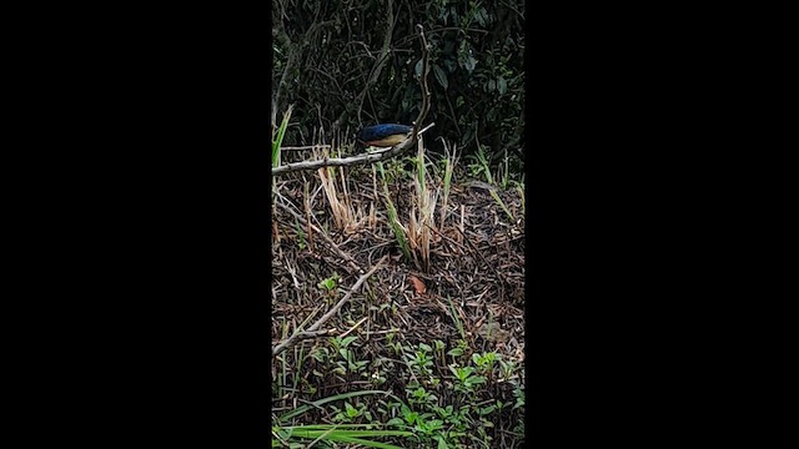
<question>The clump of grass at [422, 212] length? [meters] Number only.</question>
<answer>0.33</answer>
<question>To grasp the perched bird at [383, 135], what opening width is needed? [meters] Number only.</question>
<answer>0.06</answer>
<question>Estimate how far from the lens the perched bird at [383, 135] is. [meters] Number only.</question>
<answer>3.71</answer>
